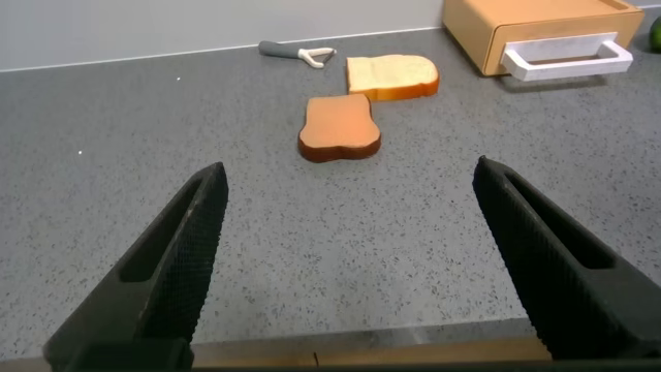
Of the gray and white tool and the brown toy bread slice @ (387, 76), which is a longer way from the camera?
gray and white tool
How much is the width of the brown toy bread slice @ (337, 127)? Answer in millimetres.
91
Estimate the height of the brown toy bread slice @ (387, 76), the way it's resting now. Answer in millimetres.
20
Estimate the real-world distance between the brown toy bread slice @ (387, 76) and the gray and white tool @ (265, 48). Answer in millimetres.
250
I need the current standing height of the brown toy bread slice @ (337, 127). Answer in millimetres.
23
